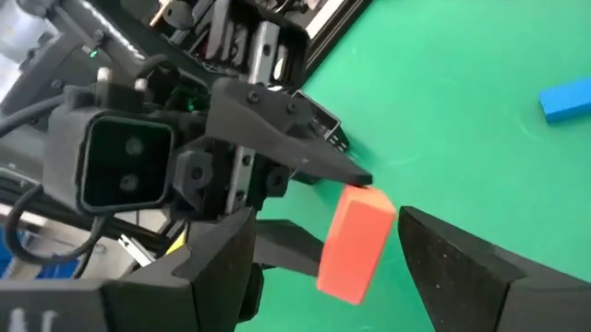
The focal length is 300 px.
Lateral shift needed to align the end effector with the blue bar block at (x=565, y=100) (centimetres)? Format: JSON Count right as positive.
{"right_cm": 22.3}
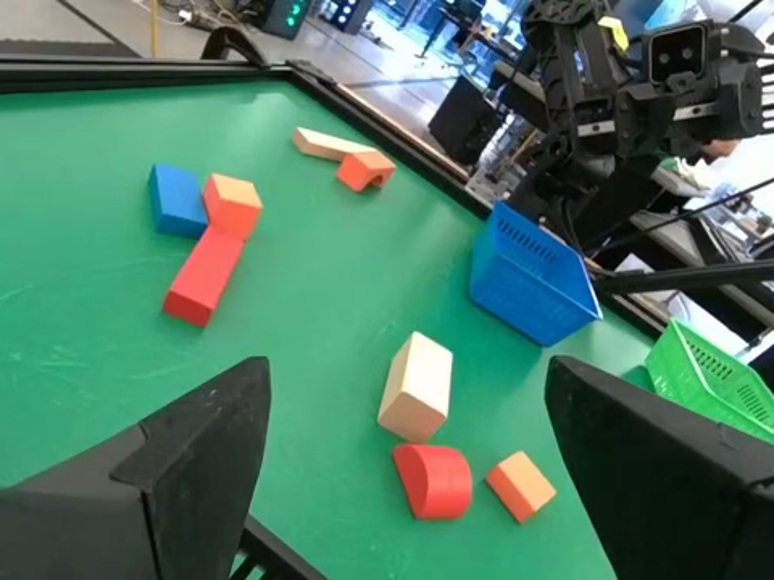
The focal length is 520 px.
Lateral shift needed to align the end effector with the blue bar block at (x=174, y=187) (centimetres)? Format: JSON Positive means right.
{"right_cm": -13.5}
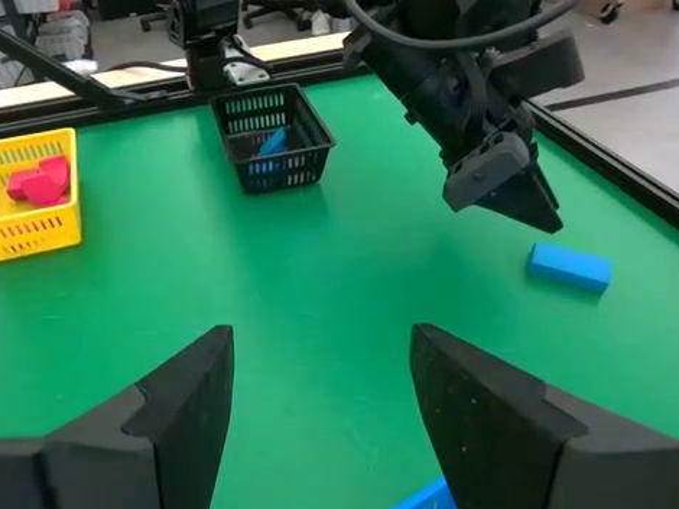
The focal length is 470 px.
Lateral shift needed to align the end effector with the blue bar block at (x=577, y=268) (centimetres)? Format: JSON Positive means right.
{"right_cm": 23.8}
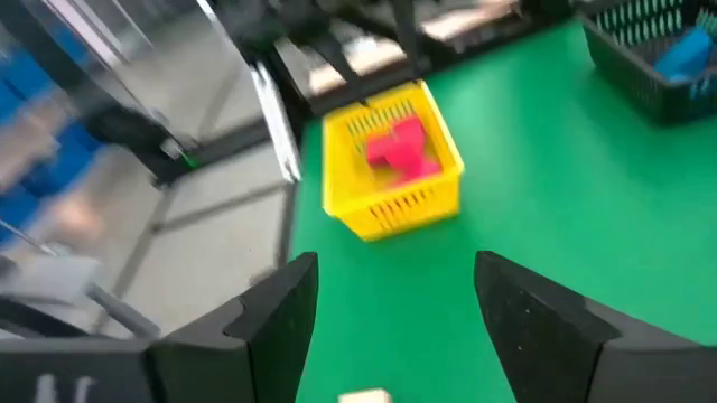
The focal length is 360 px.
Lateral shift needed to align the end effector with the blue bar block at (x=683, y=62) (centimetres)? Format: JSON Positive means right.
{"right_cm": 25.8}
